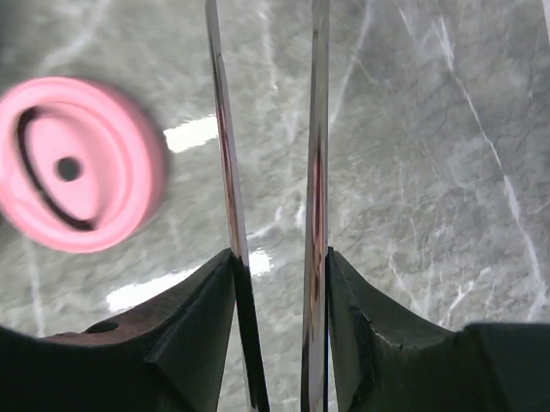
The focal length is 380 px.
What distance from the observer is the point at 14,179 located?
0.908 ft

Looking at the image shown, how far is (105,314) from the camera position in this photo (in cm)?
31.8

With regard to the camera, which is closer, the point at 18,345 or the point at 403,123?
the point at 18,345

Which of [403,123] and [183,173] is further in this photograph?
[183,173]

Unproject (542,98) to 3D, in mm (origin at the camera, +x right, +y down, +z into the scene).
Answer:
(169, -68, 232)

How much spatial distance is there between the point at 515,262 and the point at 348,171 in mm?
135

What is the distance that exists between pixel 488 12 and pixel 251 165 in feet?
0.578

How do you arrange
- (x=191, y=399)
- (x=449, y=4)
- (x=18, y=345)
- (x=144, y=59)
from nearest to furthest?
(x=18, y=345) < (x=191, y=399) < (x=449, y=4) < (x=144, y=59)

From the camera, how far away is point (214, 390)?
0.110 metres

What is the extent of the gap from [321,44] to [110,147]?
0.154 m

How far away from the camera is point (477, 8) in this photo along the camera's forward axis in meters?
0.225

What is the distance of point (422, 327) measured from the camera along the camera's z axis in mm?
72

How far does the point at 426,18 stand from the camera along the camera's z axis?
0.755 ft

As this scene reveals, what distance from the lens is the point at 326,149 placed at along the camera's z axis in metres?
0.259

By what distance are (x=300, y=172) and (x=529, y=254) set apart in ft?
0.557

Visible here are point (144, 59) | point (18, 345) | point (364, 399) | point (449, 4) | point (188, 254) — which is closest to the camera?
point (18, 345)

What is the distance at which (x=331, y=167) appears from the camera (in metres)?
0.261

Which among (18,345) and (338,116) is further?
(338,116)

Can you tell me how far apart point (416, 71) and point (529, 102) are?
0.243 feet

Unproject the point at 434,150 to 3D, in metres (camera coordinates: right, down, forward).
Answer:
(0.106, -0.037, 0.249)

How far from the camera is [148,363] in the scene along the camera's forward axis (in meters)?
0.062

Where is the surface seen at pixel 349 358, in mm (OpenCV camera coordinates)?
(16, 32, 80)

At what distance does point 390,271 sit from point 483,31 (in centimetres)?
16.7
